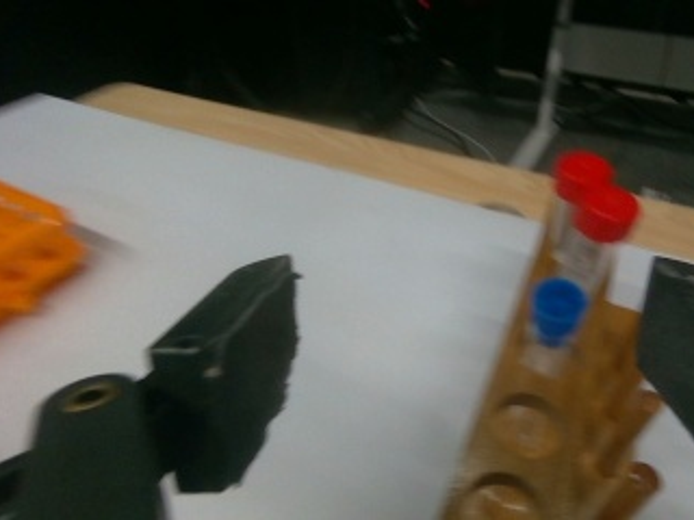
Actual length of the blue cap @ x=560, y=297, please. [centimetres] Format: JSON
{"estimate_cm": 2}

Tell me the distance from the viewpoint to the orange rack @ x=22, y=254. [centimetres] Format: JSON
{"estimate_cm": 29}

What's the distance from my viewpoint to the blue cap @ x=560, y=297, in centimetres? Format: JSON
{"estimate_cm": 14}

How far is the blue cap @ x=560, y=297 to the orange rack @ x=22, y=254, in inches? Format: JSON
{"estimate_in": 13}

